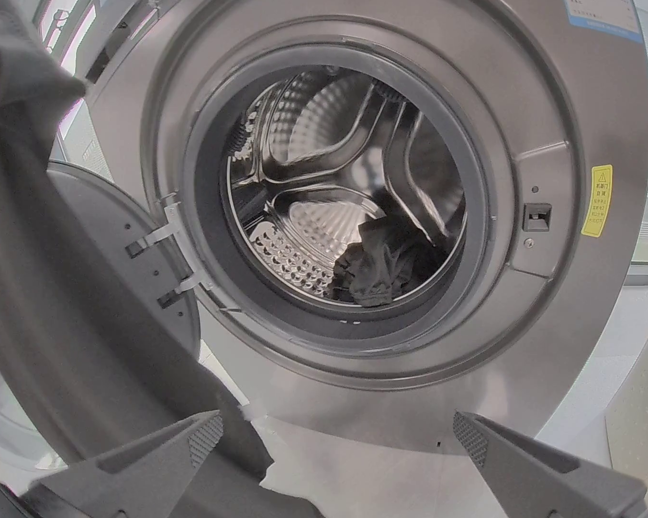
(1) Where along the depth axis is the surface at [241, 92], counting from the camera? [millimetres]
Solution: 192mm
(2) Are the camera and the surface at [490, 125] separated by more than 310mm? Yes or no?
Solution: no
(3) what is the distance from camera to the surface at [385, 348] minus the distance to the surface at [459, 293]
[millimetres]
Solution: 64mm
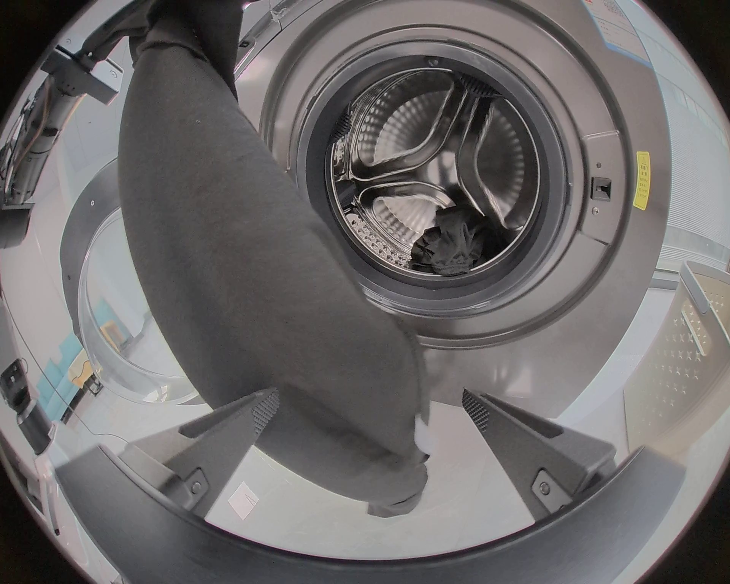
(4) Where along the depth axis is the surface at [455, 425], counting from the camera? [millimetres]
Solution: 373mm
(5) Are the camera and the surface at [360, 147] separated by more than 1000mm? Yes or no?
Solution: no
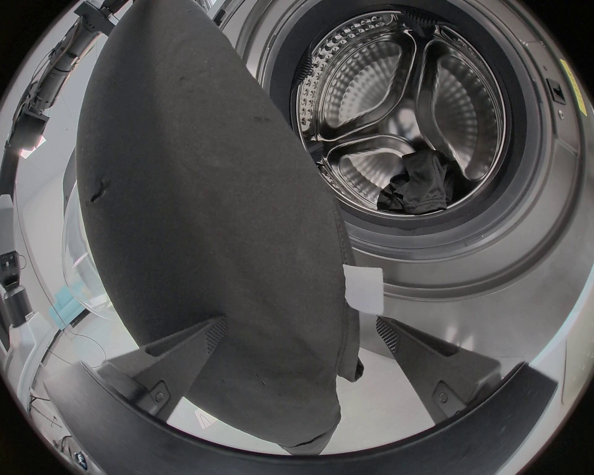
(6) Where along the depth axis is the surface at [397, 271], counting from the camera? [millimetres]
Solution: 183mm
(7) Are the camera and the surface at [351, 128] separated by more than 300mm? Yes or no?
Solution: yes
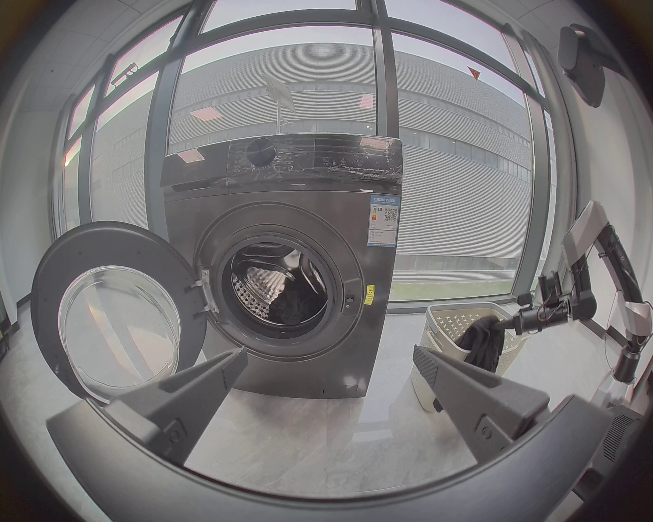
(8) Where along the depth axis is the surface at [318, 288], counting from the camera? [millimetres]
Solution: 491mm
(9) Are the camera and the surface at [306, 242] separated by more than 200mm? Yes or no?
Solution: yes
